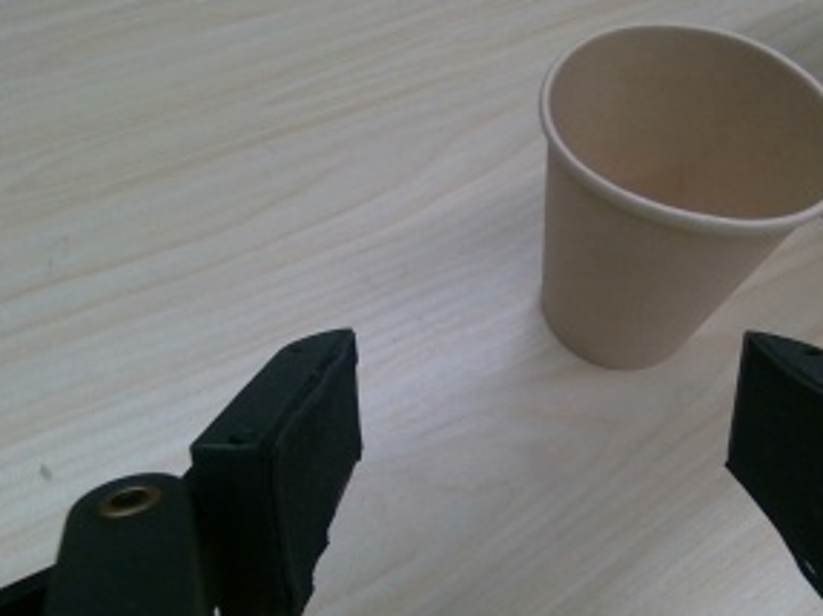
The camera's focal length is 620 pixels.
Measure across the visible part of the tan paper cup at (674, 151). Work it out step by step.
Physical span ≈ 8.5 cm
Edge pixels: (543, 275), (777, 55)
Span in the image = sqrt((777 - 543)^2 + (275 - 55)^2) = 321 px
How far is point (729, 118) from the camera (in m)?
0.18
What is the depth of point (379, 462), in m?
0.18
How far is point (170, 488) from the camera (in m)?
0.07
